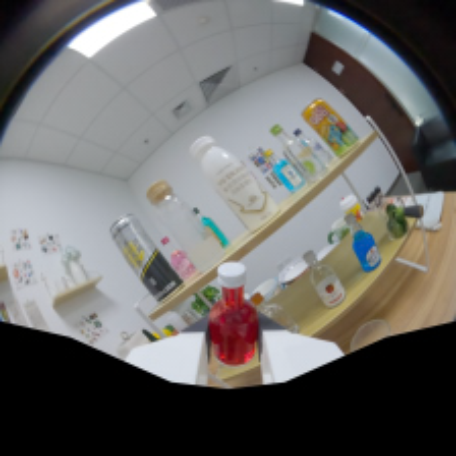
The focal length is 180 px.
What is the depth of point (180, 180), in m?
2.090
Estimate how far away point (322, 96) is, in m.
1.782
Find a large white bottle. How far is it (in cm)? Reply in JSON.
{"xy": [233, 182], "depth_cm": 21.3}
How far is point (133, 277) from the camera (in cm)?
123.0
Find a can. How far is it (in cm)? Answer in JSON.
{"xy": [137, 247], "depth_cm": 23.6}
